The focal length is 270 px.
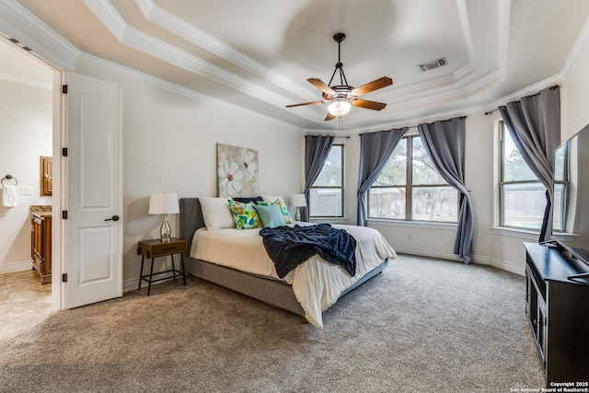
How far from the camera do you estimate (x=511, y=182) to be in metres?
4.11

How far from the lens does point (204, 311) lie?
269cm

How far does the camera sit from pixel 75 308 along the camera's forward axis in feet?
8.93

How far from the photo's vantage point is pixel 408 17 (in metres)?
2.68

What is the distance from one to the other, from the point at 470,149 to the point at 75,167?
5545 millimetres

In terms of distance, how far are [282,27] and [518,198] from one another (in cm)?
414

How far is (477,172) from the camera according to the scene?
449cm

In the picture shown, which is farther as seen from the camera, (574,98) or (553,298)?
(574,98)

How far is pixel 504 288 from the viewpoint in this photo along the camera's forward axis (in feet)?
10.8

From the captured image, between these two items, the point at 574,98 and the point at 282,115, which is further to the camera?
the point at 282,115

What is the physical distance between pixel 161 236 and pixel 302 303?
80.5 inches

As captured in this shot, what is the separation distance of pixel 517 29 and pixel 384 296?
2912 millimetres

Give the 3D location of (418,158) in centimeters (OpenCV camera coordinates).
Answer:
(240, -73, 519)

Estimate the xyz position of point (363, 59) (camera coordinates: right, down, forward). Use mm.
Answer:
(908, -1791, 3504)

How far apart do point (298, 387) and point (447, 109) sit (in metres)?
4.75

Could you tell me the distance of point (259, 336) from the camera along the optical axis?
2213 millimetres

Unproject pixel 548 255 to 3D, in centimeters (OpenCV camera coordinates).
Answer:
(212, 49, 224)

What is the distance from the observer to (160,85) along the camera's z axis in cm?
353

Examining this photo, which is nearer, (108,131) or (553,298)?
(553,298)

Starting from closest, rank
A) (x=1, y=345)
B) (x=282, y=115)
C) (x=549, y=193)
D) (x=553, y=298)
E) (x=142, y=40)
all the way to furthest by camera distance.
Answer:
1. (x=553, y=298)
2. (x=1, y=345)
3. (x=142, y=40)
4. (x=549, y=193)
5. (x=282, y=115)

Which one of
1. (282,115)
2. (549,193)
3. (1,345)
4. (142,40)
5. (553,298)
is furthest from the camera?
(282,115)

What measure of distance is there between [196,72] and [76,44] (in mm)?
1154

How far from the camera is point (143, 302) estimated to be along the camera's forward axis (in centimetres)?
290
